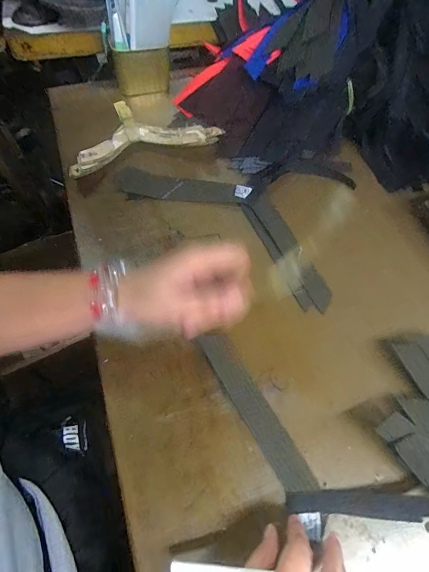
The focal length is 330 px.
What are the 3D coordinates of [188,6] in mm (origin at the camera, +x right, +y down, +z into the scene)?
(-55, -578, 645)

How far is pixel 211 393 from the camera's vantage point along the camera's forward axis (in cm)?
37.2

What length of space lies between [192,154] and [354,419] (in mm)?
438

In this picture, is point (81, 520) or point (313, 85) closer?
point (81, 520)

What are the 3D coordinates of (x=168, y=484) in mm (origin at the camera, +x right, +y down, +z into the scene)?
(-46, 195, 333)

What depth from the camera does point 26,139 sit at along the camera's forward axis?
2.649ft

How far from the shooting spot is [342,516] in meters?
0.331

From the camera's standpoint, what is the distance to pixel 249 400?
0.373 m

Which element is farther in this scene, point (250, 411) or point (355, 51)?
point (355, 51)

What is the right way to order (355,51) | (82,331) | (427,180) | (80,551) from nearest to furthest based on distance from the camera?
(82,331), (80,551), (355,51), (427,180)

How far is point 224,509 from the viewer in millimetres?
325

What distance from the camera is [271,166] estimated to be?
527 mm

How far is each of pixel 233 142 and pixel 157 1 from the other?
0.936 feet

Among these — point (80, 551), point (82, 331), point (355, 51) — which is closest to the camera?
point (82, 331)

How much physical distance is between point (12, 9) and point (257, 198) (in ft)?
1.964

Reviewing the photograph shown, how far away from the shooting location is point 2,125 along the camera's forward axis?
2.487 feet

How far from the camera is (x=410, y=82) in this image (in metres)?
0.502

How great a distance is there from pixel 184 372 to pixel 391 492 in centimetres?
23.7

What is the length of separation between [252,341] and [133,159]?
0.343 m

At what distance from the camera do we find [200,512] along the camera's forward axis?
0.324 meters

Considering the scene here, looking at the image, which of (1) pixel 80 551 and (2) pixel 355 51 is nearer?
(1) pixel 80 551

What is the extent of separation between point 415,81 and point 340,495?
583 millimetres

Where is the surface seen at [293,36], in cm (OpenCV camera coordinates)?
(11.7, -37.0, 46.7)
